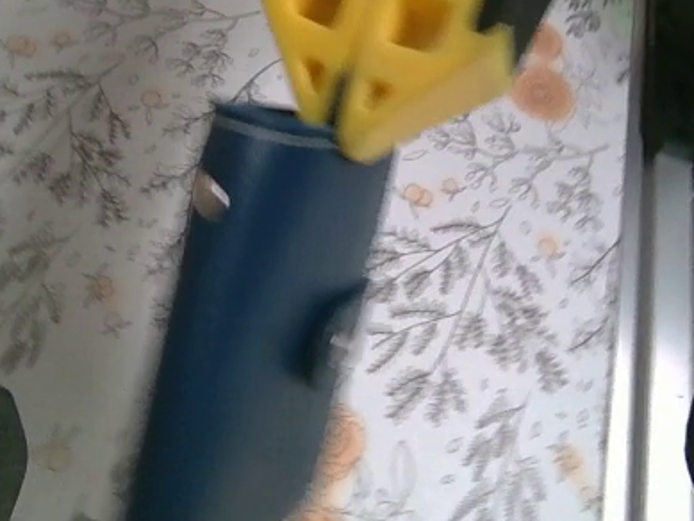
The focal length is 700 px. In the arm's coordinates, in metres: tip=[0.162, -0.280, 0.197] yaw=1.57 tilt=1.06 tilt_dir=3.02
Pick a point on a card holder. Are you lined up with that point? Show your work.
Card holder: at (261, 339)
Spot straight below the gripper: (280, 501)
Offset right in the image ≈ -0.010 m
Offset up in the image ≈ 0.021 m
Image right, in the arm's axes = (cos(yaw), sin(yaw)) = (cos(1.57), sin(1.57)) = (0.001, 1.000)
Image up, in the arm's axes = (-sin(yaw), cos(yaw)) = (-1.000, 0.001)
Move = offset right · image right + offset up · image up = -0.010 · (0.001, 1.000) + 0.021 · (-1.000, 0.001) = (-0.021, -0.010) m
Target = tip + move = (0.162, -0.280) + (-0.021, -0.010) = (0.141, -0.290) m
Length of the move = √((-0.021)² + (-0.010)²) = 0.023 m
Lined up (within 0.02 m)? 0.023 ≥ 0.02, so no
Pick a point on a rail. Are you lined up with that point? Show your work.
Rail: at (662, 322)
Spot straight below the gripper: (280, 501)
Offset right in the image ≈ 0.190 m
Offset up in the image ≈ 0.094 m
Image right, in the arm's axes = (cos(yaw), sin(yaw)) = (cos(1.57), sin(1.57)) = (0.001, 1.000)
Image up, in the arm's axes = (-sin(yaw), cos(yaw)) = (-1.000, 0.001)
Move = offset right · image right + offset up · image up = 0.190 · (0.001, 1.000) + 0.094 · (-1.000, 0.001) = (-0.094, 0.190) m
Target = tip + move = (0.162, -0.280) + (-0.094, 0.190) = (0.068, -0.090) m
Length of the move = √((-0.094)² + 0.190²) = 0.212 m
Lined up (within 0.02 m)? 0.212 ≥ 0.02, so no
